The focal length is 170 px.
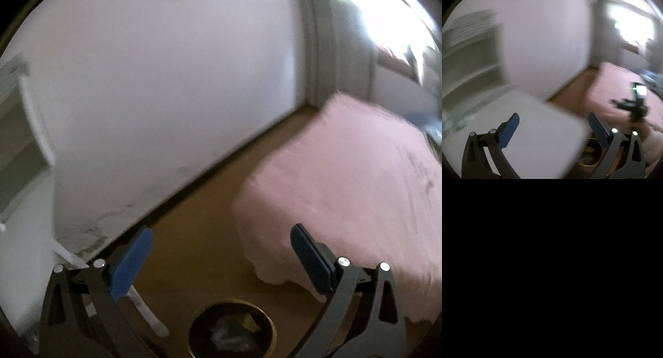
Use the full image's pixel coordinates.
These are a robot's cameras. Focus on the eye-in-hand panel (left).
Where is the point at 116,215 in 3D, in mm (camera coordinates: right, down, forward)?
(-516, 162, 733)

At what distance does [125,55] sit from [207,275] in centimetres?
99.0

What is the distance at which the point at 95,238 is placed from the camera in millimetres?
664

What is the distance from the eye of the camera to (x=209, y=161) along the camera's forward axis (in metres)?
1.081

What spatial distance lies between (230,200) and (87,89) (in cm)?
93.3

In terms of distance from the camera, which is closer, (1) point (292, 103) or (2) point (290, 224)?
(2) point (290, 224)

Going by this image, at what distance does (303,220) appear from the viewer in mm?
385

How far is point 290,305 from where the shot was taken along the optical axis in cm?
51.5

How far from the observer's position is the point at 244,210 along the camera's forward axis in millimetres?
477

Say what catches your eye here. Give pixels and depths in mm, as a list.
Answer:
- pink blanket [345,179]: 438 mm
- white wall [165,96]: 665 mm

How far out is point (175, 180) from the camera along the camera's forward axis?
36.93 inches

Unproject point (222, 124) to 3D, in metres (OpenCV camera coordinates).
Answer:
(0.021, -0.366, 1.009)

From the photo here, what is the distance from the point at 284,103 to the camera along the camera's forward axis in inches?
57.00

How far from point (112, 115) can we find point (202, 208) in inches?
27.46

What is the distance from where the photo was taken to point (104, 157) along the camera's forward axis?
582 mm

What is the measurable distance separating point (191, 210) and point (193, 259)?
1.051 ft

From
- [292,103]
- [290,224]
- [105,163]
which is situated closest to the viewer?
[290,224]

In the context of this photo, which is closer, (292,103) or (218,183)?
(218,183)
